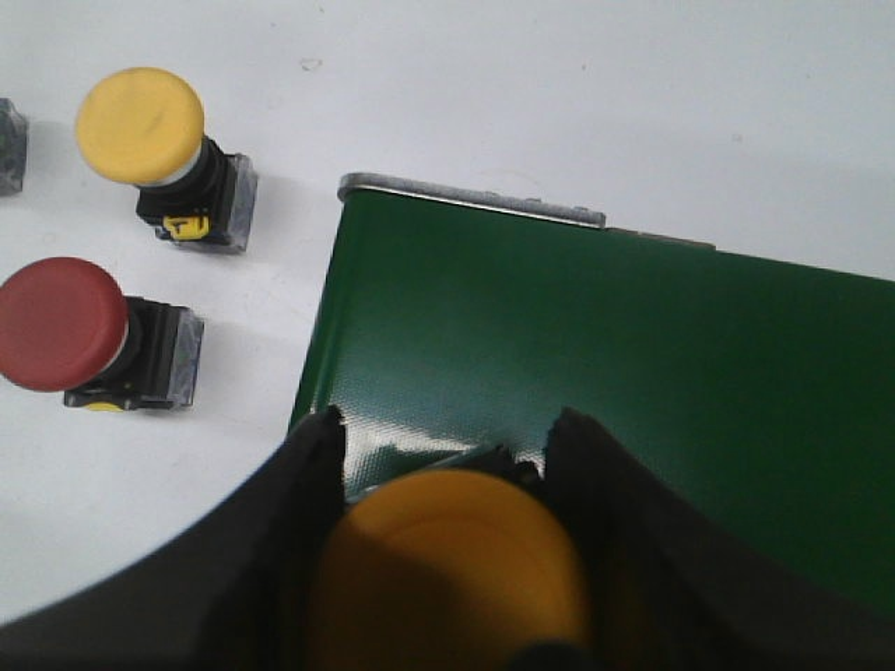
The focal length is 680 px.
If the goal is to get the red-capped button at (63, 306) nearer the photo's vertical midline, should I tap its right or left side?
left
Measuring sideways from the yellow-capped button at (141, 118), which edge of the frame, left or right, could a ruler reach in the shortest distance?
left
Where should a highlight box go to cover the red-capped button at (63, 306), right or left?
left
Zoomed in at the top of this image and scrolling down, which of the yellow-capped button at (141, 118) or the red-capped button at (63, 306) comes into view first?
the yellow-capped button
